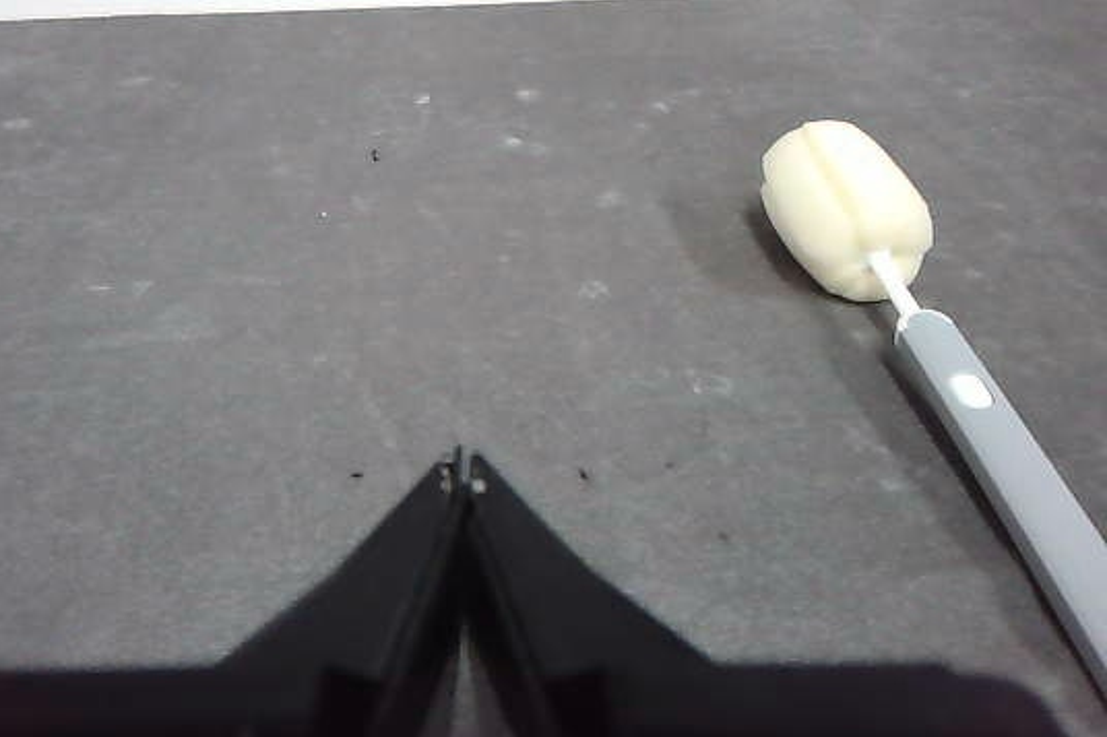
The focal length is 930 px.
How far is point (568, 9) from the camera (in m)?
0.708
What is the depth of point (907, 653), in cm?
23.9
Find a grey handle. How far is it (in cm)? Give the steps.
Position in the image: (1058, 541)
Opposite edges: (998, 510), (1058, 474)
Size in pixels = √((1058 - 998)² + (510 - 474)²) = 70 px
Physical size ≈ 1.9 cm
Depth = focal length × physical size / size in pixels = 930 × 1.9 / 70 = 25.2 cm
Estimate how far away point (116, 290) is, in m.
0.388
